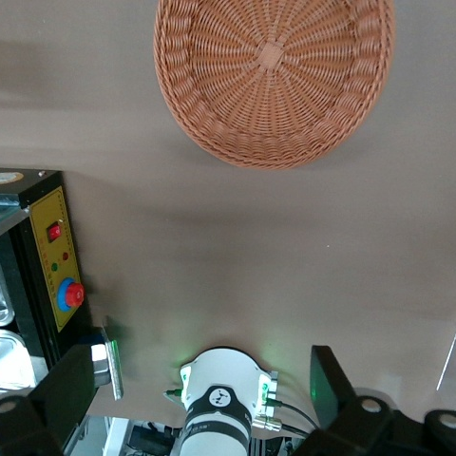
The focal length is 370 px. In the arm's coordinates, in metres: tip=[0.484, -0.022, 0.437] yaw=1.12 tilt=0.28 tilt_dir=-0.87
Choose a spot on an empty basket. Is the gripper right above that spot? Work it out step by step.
Empty basket: at (273, 76)
Where the gripper would land: (254, 154)
Error right in the image ≈ 0.022 m
Error up in the image ≈ 0.103 m
Image right, in the arm's axes = (cos(yaw), sin(yaw)) = (cos(1.12), sin(1.12)) = (0.436, 0.900)
Image up, in the arm's axes = (-sin(yaw), cos(yaw)) = (-0.900, 0.436)
Move = error right × image right + error up × image up = 0.022 × (0.436, 0.900) + 0.103 × (-0.900, 0.436) = (-0.083, 0.065) m
New position = tip + move = (0.484, -0.022) + (-0.083, 0.065) = (0.401, 0.043) m
Length of the move = √((-0.083)² + 0.065²) = 0.105 m
Lined up (within 0.02 m)? 0.105 ≥ 0.02, so no
